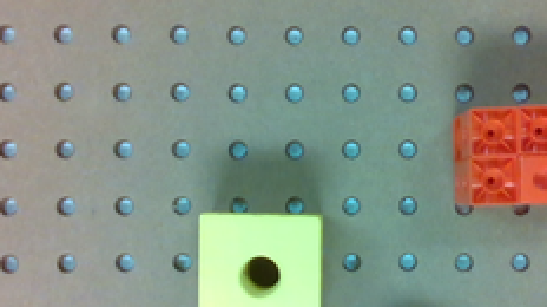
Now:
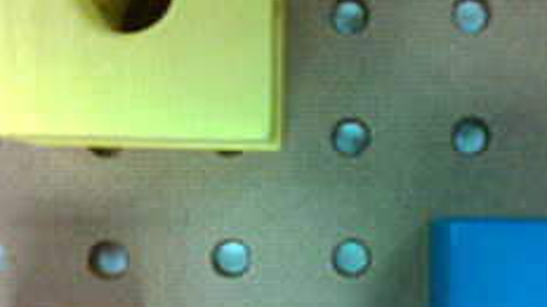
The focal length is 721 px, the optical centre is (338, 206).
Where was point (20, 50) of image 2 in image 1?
[220, 304]
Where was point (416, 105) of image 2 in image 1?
[382, 303]
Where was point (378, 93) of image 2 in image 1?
[364, 298]
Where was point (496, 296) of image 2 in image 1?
out of view
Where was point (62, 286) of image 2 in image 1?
out of view
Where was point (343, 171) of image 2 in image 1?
out of view
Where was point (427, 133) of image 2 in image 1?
out of view
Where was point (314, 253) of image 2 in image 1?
out of view
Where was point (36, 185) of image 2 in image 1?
out of view
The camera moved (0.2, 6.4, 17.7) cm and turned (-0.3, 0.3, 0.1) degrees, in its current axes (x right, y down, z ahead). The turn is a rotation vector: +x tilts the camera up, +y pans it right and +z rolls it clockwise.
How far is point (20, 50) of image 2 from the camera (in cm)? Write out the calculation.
Match in image 1: (220, 304)
Lens distortion: small
Corrected for the turn = (220, 304) rotated by (0.3, -0.3, -0.1) degrees = (216, 300)
Disparity in y = 300 - 50 = 250 px
Pixels from centre = 300 - 206 = 94 px
Depth = (focal length * move down - pixels from centre * move ahead) / disparity = (721 * 6.4 - 94 * 17.7) / 250 = (4614.4 - 1663.8) / 250 = 2950.6 / 250 = 11.8 cm
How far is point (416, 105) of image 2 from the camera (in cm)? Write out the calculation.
Match in image 1: (382, 303)
Lens distortion: small
Corrected for the turn = (382, 303) rotated by (0.3, -0.3, -0.1) degrees = (378, 299)
Disparity in y = 299 - 105 = 194 px
Pixels from centre = 299 - 206 = 93 px
Depth = (focal length * move down - pixels from centre * move ahead) / disparity = (721 * 6.4 - 93 * 17.7) / 194 = (4614.4 - 1646.1) / 194 = 2968.3 / 194 = 15.3 cm
